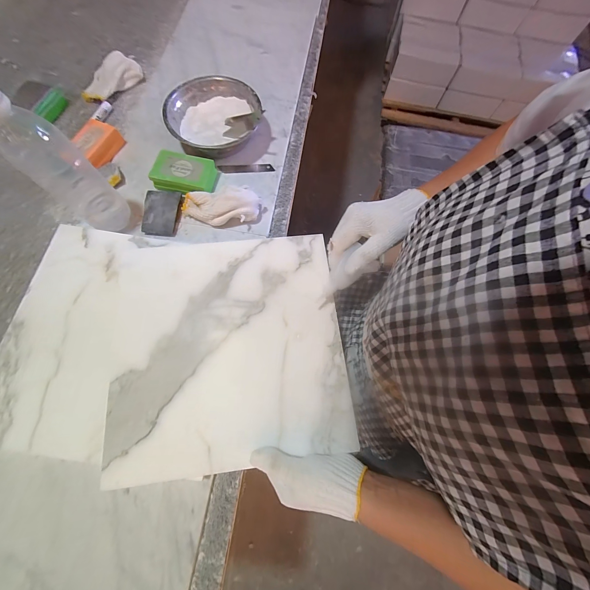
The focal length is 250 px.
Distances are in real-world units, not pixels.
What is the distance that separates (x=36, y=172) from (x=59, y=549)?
1.445ft

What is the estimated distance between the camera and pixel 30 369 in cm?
32.7

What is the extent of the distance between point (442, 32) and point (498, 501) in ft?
6.769

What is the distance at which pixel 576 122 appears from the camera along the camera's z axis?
145 millimetres

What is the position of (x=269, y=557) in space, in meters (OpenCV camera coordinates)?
(-0.089, 0.936, 0.901)

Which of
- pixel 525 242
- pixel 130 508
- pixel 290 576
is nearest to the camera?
pixel 525 242

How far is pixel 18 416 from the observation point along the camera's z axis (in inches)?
12.29

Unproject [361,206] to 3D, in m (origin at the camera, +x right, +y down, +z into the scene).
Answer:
(0.088, -0.117, 0.333)

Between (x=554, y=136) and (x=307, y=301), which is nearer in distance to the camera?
(x=554, y=136)

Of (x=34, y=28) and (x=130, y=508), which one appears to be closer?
(x=130, y=508)

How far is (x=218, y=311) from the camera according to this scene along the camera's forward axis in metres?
0.351

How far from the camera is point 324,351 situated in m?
0.345

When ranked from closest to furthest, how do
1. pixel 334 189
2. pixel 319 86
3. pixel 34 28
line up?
pixel 34 28, pixel 334 189, pixel 319 86

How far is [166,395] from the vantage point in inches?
12.53

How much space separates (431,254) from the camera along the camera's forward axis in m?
0.194

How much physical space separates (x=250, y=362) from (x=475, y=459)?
24.8cm

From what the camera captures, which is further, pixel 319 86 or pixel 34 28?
pixel 319 86

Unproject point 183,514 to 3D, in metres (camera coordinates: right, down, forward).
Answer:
(-0.135, 0.265, 0.305)

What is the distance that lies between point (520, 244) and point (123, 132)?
63.0 cm

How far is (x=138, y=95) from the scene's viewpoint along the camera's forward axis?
0.510 meters

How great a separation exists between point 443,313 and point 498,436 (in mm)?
72

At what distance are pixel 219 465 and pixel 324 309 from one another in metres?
0.230

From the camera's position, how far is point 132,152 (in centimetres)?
46.2
